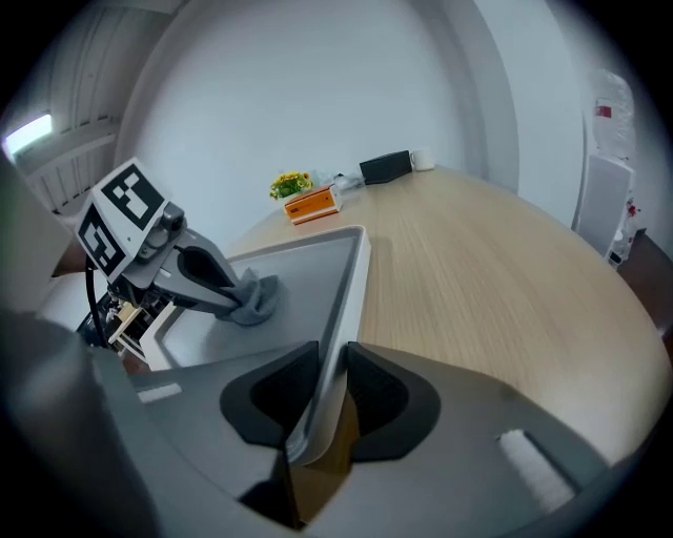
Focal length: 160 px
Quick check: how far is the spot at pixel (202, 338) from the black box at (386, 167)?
Somewhere around 29.0 inches.
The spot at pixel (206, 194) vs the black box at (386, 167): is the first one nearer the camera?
nope
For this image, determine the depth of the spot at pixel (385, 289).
It's about 6.4 inches away.
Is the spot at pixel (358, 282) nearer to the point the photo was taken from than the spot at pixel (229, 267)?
yep
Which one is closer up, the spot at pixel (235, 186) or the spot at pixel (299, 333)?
the spot at pixel (299, 333)
